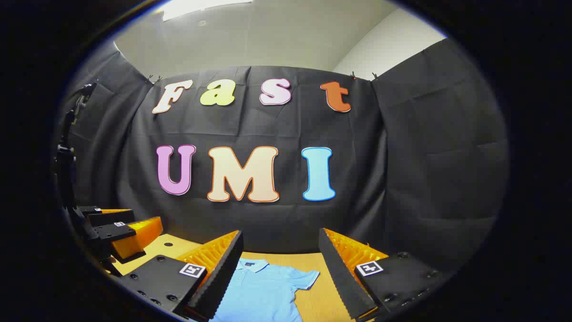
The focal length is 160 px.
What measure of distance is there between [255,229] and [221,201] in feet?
0.747

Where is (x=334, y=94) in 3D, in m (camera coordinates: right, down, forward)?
(0.326, -0.504, 0.892)

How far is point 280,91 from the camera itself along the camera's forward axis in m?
0.852

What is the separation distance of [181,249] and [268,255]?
1.525 feet

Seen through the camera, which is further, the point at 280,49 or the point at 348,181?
the point at 280,49

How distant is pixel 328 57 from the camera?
1.724 m

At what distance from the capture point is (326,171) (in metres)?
0.749

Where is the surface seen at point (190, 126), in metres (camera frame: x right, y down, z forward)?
(-0.511, -0.215, 0.678)

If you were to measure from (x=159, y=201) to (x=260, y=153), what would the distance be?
648 mm

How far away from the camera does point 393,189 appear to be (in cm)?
71.7

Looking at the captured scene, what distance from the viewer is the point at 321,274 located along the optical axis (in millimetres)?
436

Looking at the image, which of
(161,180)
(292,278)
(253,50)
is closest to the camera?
(292,278)

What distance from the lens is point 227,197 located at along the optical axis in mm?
663

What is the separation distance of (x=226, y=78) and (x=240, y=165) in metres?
0.655

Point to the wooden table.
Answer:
[318, 293]

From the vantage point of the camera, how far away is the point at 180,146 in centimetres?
64.6

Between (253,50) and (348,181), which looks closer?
(348,181)

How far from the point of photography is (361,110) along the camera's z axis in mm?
871
